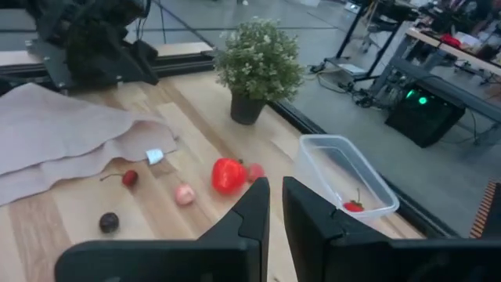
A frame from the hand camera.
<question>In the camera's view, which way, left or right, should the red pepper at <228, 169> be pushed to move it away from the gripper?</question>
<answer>left</answer>
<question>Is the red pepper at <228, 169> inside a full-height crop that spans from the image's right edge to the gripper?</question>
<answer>no</answer>
